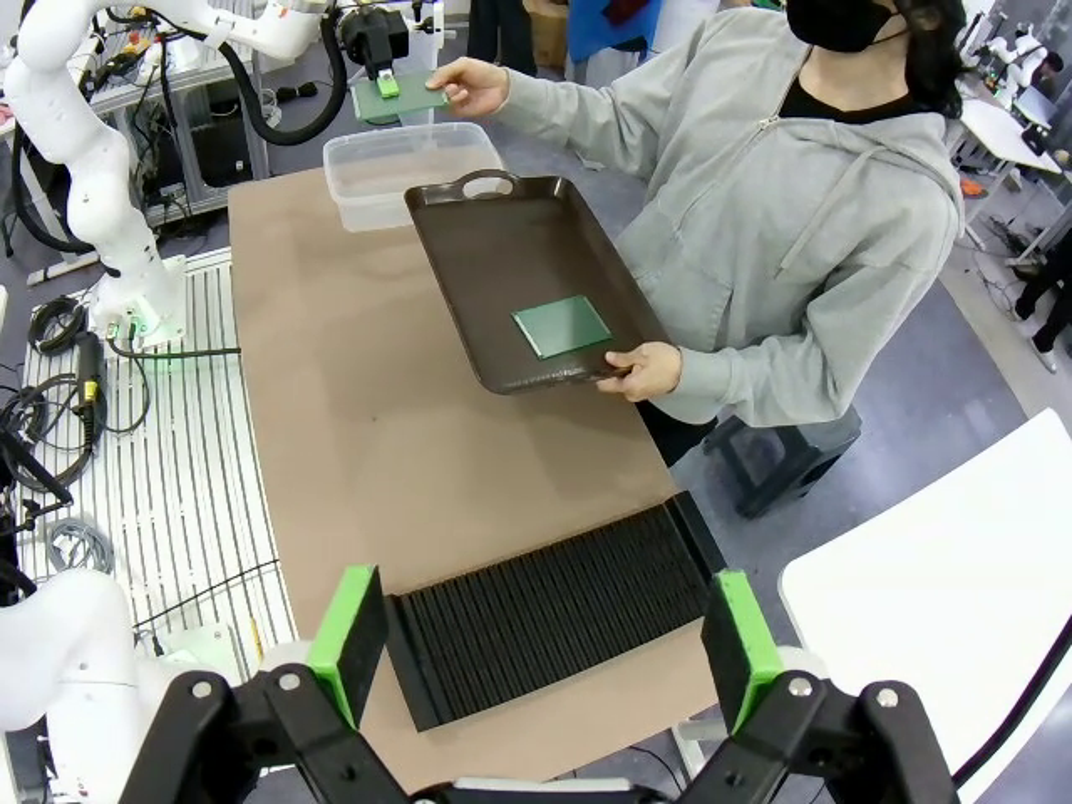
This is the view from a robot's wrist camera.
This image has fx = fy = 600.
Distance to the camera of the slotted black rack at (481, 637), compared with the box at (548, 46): closer.
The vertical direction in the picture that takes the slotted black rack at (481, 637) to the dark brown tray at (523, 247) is up.
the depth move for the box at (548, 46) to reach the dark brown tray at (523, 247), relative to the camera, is closer
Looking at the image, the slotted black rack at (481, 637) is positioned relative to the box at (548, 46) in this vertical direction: down.
